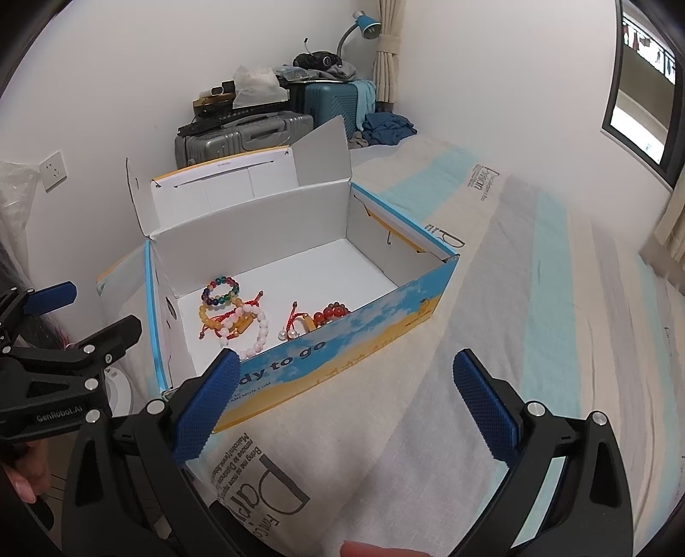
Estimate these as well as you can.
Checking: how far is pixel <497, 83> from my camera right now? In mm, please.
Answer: Approx. 747 mm.
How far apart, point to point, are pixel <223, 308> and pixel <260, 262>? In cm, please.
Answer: Approx. 10.5 cm.
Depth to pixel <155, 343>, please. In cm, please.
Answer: Approx. 17.5 cm.
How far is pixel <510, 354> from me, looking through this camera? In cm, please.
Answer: Approx. 34.7 cm.
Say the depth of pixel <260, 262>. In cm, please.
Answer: Approx. 41.9 cm.
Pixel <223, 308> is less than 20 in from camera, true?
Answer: Yes.
